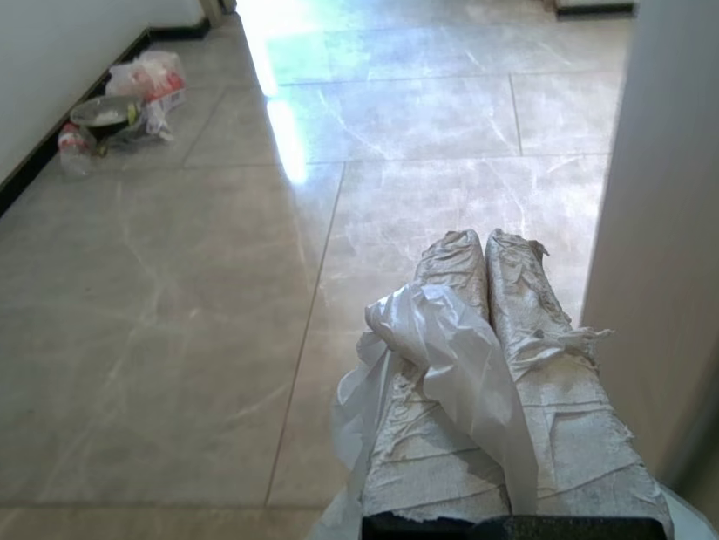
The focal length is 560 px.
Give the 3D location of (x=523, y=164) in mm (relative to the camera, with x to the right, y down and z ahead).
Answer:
(375, -242, 1259)

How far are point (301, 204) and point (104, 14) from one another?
1.046 meters

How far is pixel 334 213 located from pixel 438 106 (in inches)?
19.41

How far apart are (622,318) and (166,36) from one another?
2.081 metres

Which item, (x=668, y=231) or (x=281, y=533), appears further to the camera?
(x=281, y=533)

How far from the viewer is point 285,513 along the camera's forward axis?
0.770m

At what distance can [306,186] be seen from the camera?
1.313 metres

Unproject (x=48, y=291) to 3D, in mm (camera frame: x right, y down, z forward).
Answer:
(-603, 44, 1178)

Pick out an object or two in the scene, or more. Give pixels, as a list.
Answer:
- trash bag (450, 351)

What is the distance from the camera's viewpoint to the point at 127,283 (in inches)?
45.67

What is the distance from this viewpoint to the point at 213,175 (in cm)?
140.2

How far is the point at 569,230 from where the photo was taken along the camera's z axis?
3.538 ft

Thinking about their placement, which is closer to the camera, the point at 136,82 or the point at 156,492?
the point at 156,492

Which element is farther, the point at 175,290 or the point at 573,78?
the point at 573,78

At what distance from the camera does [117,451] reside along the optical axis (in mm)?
886

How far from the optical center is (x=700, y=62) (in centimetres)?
20.8

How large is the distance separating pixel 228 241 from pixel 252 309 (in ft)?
0.699

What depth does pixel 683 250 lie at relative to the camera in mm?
228
